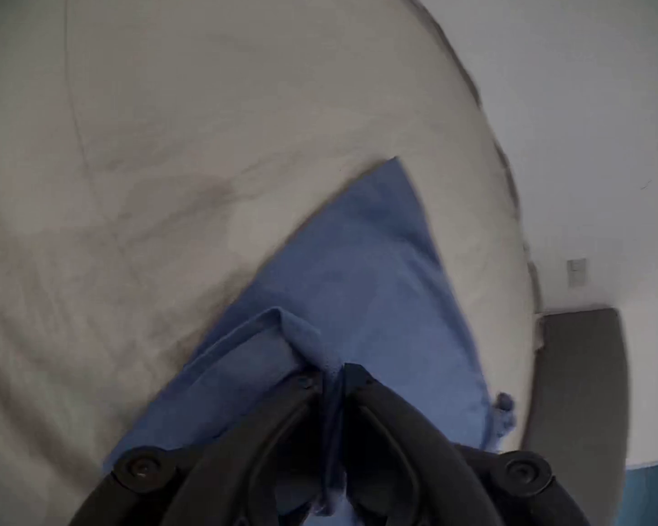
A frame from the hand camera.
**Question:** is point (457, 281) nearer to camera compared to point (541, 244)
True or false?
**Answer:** true

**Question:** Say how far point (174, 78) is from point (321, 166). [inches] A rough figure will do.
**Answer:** 5 in

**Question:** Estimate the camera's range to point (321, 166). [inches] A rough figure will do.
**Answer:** 7 in

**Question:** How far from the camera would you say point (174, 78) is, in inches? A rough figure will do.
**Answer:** 4 in

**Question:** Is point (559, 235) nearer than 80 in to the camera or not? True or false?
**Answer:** true

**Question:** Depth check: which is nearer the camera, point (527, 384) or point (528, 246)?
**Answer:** point (527, 384)

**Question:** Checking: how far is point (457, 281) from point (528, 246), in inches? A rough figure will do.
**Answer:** 41 in

